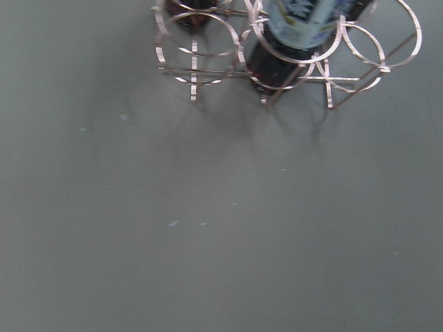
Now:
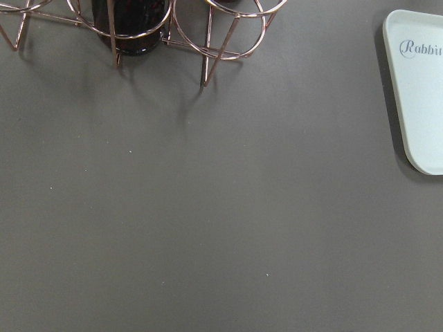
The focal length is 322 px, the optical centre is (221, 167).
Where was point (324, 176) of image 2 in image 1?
[429, 170]
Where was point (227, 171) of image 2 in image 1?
[354, 175]
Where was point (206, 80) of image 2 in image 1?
[333, 106]
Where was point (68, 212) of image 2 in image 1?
[249, 219]
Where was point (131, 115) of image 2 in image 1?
[278, 140]
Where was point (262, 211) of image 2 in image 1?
[385, 205]
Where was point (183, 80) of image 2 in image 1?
[311, 107]
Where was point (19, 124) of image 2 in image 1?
[205, 158]
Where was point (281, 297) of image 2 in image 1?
[407, 269]
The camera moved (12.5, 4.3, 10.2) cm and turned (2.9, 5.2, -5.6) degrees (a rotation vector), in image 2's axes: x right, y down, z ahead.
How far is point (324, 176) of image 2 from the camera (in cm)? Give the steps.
Same point in image 1: (429, 170)
Lens distortion: small
Corrected for the turn = (429, 170) rotated by (-2.9, -5.2, 5.6) degrees = (388, 204)
Shift in x = 388 - 324 = 64 px
Pixels from centre = 388 - 221 = 167 px
Depth = (focal length * move right - pixels from centre * move ahead) / shift = (322 * 12.5 - 167 * 10.2) / 64 = (4025 - 1703.4) / 64 = 2321.6 / 64 = 36.3 cm
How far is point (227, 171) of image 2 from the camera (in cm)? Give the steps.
Same point in image 1: (354, 175)
Lens distortion: small
Corrected for the turn = (354, 175) rotated by (-2.9, -5.2, 5.6) degrees = (319, 202)
Shift in x = 319 - 227 = 92 px
Pixels from centre = 319 - 221 = 98 px
Depth = (focal length * move right - pixels from centre * move ahead) / shift = (322 * 12.5 - 98 * 10.2) / 92 = (4025 - 999.6) / 92 = 3025.4 / 92 = 32.9 cm
